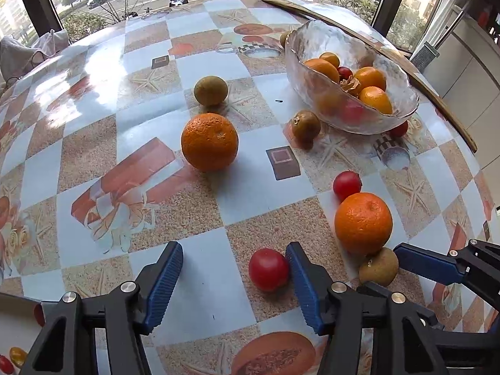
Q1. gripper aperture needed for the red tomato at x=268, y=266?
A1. The real-world width of the red tomato at x=268, y=266 is close to 22 mm.

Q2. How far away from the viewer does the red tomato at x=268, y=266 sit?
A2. In this image, the depth of the red tomato at x=268, y=266 is roughly 104 mm.

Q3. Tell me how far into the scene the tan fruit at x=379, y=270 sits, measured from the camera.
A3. The camera is separated from the tan fruit at x=379, y=270 by 98 mm.

